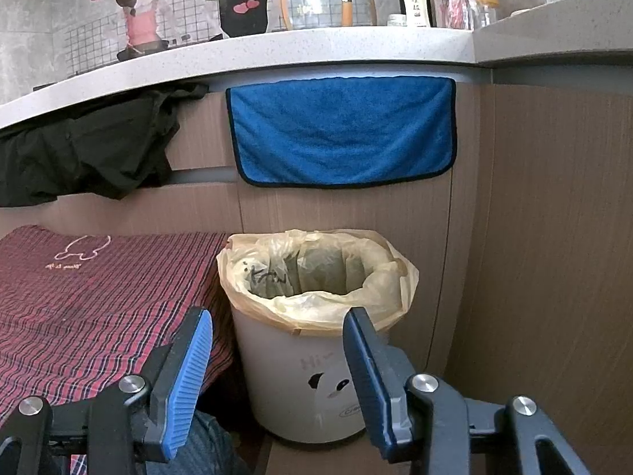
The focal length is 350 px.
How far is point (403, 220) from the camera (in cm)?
57.1
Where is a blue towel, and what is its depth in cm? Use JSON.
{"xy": [341, 134], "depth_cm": 52.5}
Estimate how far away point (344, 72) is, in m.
0.508
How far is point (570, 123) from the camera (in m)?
0.248
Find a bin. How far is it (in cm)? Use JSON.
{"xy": [308, 369], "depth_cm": 41.2}
